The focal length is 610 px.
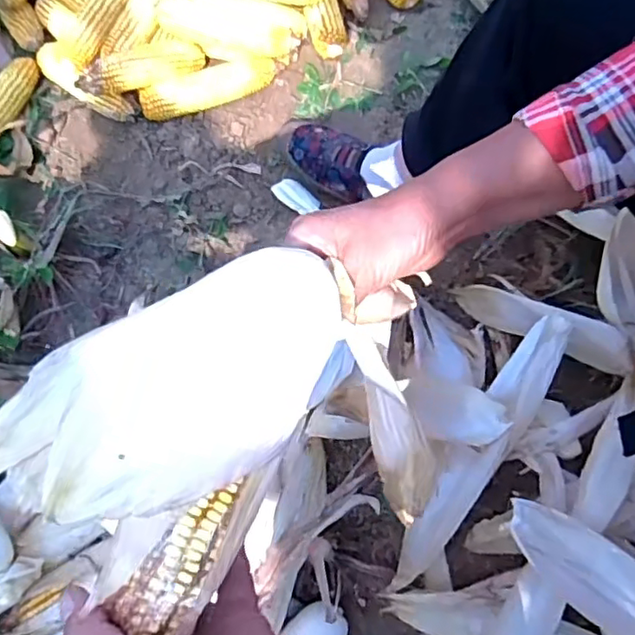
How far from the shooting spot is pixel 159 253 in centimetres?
81.6

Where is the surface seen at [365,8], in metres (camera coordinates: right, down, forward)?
(0.071, -0.465, 0.900)

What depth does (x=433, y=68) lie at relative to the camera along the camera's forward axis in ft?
2.880

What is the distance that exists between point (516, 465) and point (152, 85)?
679mm

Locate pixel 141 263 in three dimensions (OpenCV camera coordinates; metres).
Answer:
(-0.237, -0.073, 0.812)

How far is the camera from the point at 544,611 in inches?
24.50

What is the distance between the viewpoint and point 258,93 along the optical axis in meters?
0.881

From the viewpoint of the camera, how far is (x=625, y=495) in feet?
2.161

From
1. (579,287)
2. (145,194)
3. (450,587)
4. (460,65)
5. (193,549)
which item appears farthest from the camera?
(145,194)

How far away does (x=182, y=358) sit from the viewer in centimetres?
30.6

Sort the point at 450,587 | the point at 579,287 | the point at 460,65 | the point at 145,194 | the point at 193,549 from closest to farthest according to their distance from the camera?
1. the point at 193,549
2. the point at 460,65
3. the point at 450,587
4. the point at 579,287
5. the point at 145,194

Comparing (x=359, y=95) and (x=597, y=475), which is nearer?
(x=597, y=475)

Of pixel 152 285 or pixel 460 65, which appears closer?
pixel 460 65

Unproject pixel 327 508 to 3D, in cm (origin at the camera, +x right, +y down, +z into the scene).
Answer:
(0.9, 17.7, 58.4)

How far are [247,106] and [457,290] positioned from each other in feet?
1.323

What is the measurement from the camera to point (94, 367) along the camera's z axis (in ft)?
0.980

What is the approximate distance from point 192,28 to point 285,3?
0.140 metres

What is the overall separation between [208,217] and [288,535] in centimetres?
43.4

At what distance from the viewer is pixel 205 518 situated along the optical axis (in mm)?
288

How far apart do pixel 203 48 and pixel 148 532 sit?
779 millimetres

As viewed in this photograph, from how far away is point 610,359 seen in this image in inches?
28.30

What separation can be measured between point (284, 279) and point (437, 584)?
471 mm

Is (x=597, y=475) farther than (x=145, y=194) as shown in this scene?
No
